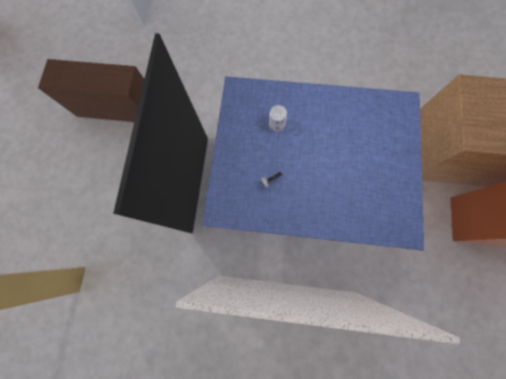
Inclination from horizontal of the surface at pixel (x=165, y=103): 90°
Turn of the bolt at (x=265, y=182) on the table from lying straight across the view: 29°
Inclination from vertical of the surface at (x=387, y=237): 90°
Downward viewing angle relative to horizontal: 77°
